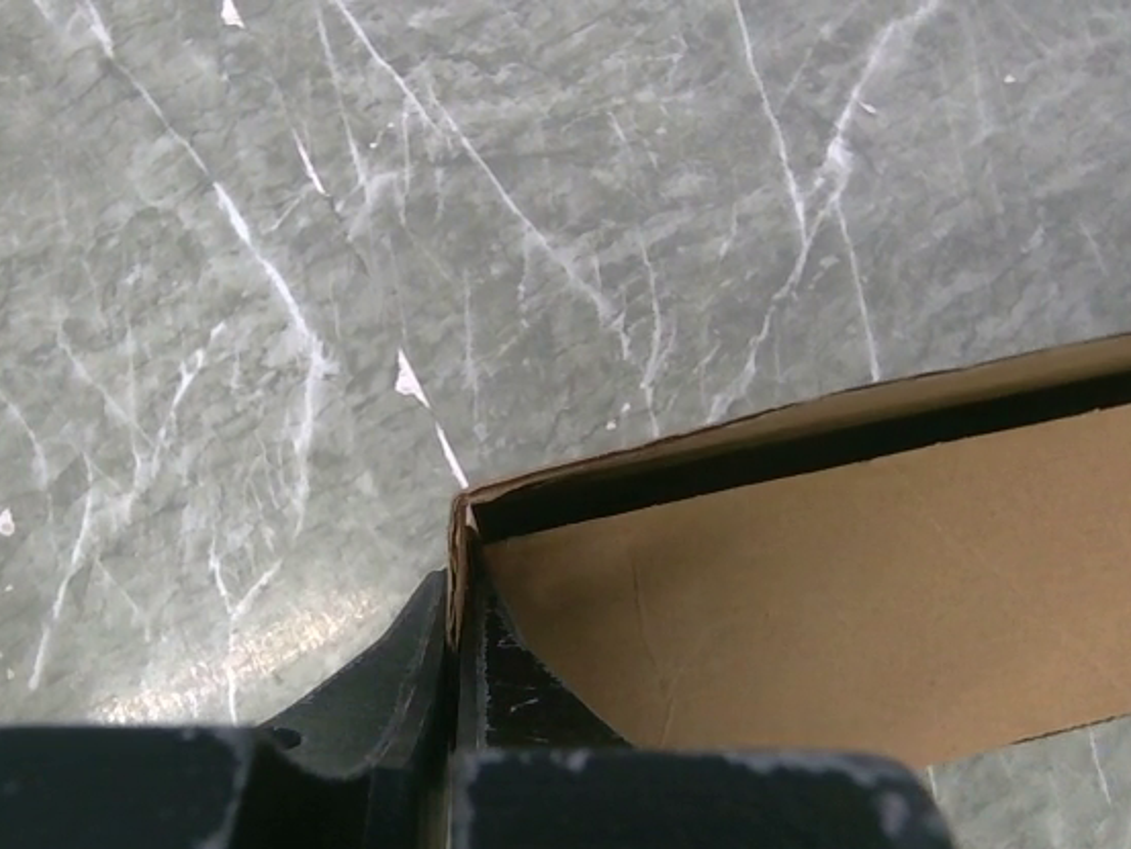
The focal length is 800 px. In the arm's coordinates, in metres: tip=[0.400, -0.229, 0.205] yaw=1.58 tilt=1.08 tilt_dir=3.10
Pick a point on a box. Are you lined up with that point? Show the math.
Box: pixel (902, 567)
Going straight down, the gripper lands at: (446, 627)
Error right in the picture ≈ 0.084 m
Error up in the picture ≈ 0.005 m
Picture right, in the arm's axes = (cos(yaw), sin(yaw)) = (cos(1.58), sin(1.58)) = (-0.009, 1.000)
Picture up, in the arm's axes = (-sin(yaw), cos(yaw)) = (-1.000, -0.009)
Move = error right · picture right + error up · picture up = 0.084 · (-0.009, 1.000) + 0.005 · (-1.000, -0.009) = (-0.006, 0.084) m
New position = tip + move = (0.400, -0.229) + (-0.006, 0.084) = (0.394, -0.145) m
Length of the move = √((-0.006)² + 0.084²) = 0.084 m
Lined up (within 0.02 m)? 0.084 ≥ 0.02, so no
